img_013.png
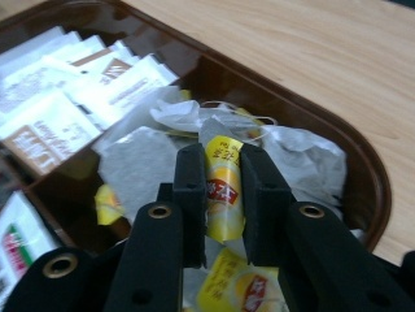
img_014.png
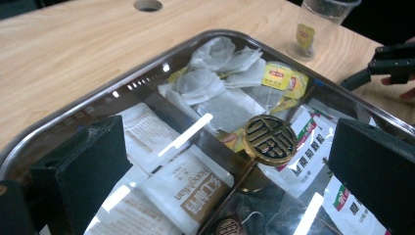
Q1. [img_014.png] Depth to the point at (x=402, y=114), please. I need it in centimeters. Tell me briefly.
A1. Roughly 28.6 cm from the viewpoint.

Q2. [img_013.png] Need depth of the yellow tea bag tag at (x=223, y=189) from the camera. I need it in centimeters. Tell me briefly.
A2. Depth: 9.3 cm.

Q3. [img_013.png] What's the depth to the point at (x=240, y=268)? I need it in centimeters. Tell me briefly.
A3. Close to 11.0 cm.

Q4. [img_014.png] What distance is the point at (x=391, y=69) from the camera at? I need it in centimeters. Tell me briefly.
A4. Somewhere near 25.6 cm.

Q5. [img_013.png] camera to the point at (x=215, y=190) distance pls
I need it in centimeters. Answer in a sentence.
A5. The depth is 9.3 cm.

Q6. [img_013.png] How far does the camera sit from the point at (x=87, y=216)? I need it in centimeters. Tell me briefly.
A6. Roughly 16.1 cm.

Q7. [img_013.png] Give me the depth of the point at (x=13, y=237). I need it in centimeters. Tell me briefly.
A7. Roughly 11.1 cm.

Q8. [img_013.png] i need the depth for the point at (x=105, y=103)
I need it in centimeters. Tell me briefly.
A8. About 18.6 cm.

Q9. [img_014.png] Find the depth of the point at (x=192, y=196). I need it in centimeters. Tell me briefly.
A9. Close to 15.4 cm.

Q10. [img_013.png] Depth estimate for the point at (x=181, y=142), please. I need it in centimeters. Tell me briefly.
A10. 14.6 cm or so.

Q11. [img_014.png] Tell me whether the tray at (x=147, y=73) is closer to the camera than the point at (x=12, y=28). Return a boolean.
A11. true

